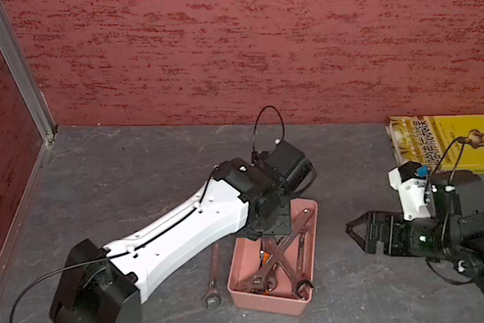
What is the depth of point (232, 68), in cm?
111.9
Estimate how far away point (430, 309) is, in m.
0.93
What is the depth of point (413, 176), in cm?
72.3
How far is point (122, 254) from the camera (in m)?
0.50
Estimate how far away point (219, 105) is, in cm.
121.6
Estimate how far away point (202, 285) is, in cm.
95.3
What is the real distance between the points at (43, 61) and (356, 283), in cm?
87.8
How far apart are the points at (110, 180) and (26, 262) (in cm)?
26.1
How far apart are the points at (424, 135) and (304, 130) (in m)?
0.30
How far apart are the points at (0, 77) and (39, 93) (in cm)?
12.5
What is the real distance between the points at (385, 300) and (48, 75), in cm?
93.4
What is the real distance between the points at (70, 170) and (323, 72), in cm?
66.4
